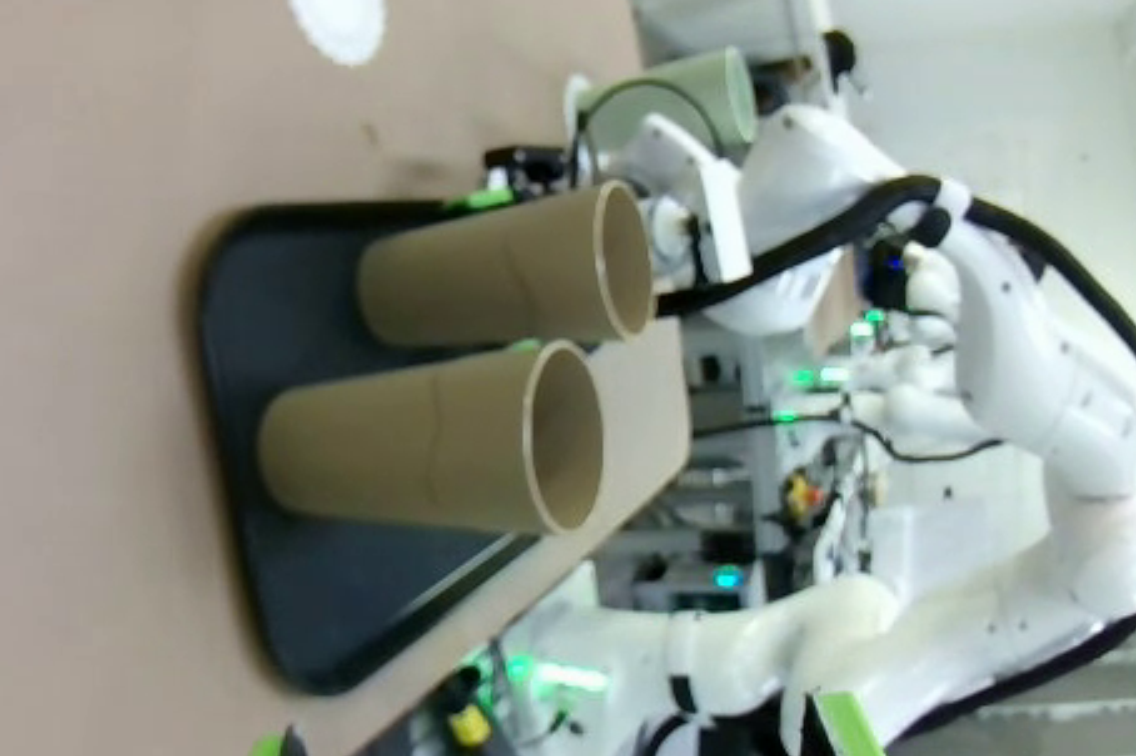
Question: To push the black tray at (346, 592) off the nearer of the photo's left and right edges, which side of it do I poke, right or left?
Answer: Right

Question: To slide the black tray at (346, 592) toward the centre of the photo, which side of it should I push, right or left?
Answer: Left

